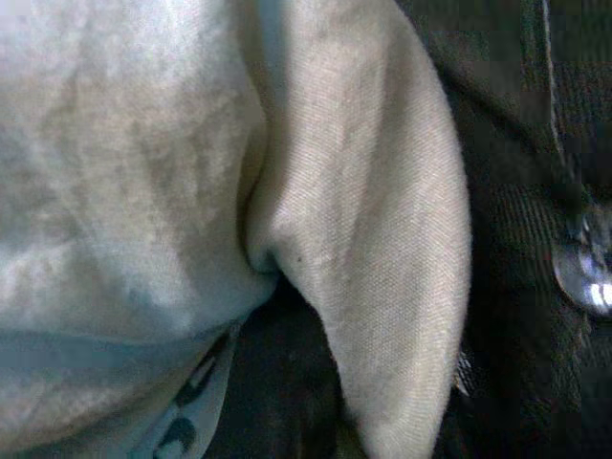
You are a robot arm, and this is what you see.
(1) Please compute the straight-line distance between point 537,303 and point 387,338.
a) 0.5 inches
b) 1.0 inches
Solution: b)
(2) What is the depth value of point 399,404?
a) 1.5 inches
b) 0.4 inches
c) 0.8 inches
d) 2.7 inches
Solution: d)
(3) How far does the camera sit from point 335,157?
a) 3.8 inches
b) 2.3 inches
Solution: b)
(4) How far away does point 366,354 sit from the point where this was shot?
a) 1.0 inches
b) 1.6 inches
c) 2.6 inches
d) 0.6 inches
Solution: c)
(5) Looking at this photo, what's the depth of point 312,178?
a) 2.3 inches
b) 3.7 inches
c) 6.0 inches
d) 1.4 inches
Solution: a)
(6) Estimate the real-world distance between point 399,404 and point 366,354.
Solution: 0.4 inches
